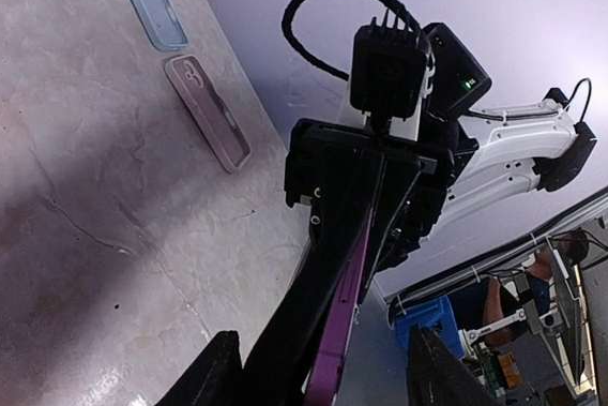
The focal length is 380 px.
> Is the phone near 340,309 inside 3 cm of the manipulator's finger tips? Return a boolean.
true
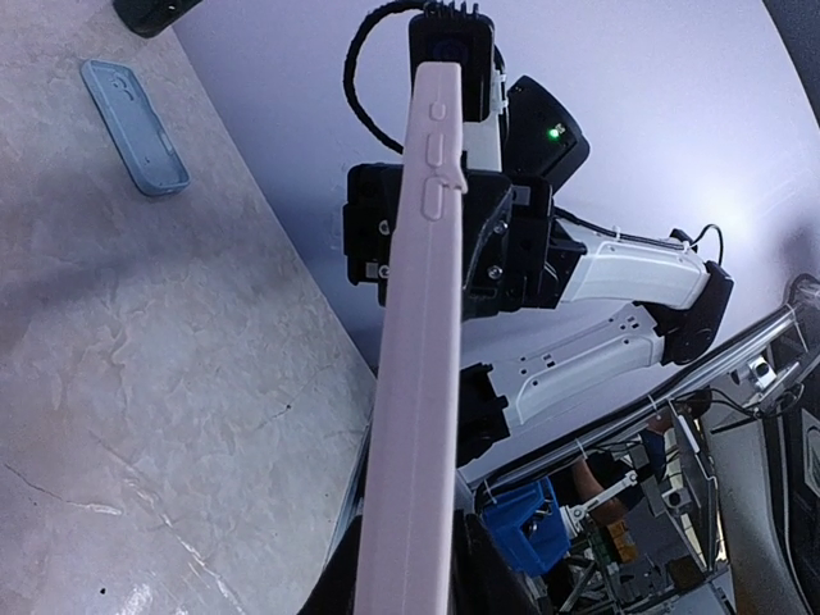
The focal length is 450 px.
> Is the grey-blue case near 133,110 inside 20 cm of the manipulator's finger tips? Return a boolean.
false
